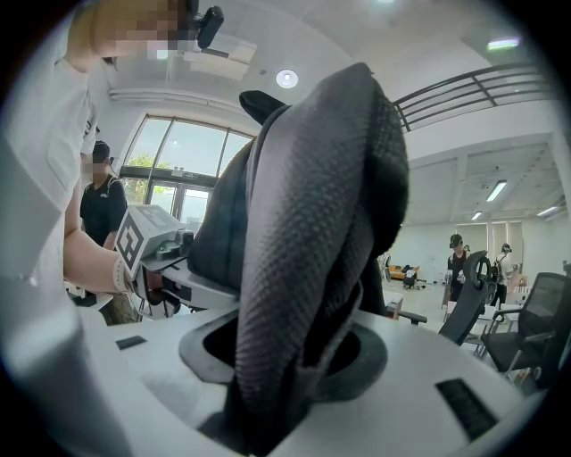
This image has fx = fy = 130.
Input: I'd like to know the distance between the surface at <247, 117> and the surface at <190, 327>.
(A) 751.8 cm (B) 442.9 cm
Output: B
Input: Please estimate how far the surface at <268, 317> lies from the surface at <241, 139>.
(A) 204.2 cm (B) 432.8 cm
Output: B
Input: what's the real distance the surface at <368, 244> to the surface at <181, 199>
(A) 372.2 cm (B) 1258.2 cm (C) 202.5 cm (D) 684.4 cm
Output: A
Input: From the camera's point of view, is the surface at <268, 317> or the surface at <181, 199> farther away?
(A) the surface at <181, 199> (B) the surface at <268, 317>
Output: A
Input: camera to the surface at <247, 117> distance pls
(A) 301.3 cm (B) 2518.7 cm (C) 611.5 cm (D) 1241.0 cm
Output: A
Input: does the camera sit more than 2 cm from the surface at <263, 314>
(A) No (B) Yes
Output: B
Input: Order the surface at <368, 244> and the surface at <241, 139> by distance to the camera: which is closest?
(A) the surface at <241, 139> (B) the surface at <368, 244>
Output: B
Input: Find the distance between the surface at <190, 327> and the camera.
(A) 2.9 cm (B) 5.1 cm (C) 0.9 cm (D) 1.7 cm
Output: B
